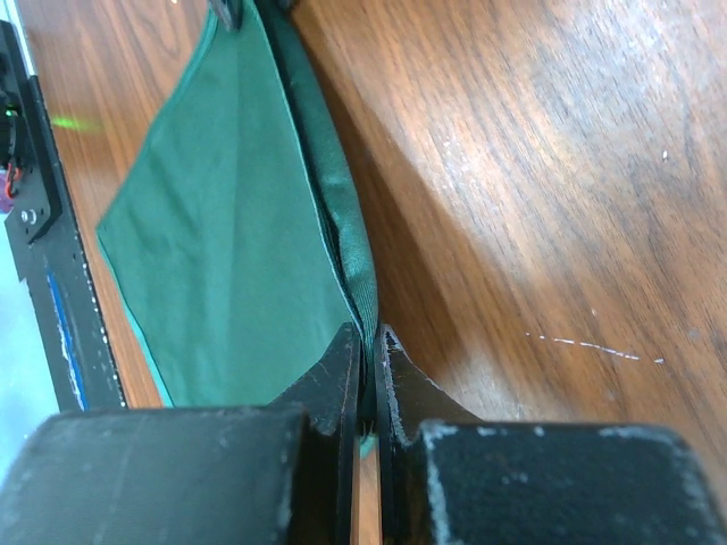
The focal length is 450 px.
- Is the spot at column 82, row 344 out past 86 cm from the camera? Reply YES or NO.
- NO
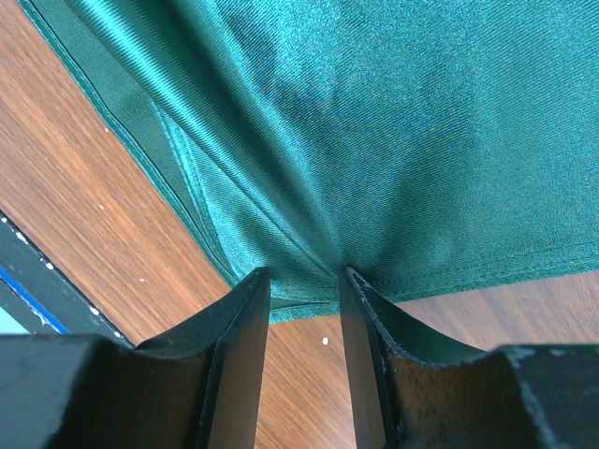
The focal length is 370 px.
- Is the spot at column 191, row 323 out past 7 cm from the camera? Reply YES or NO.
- YES
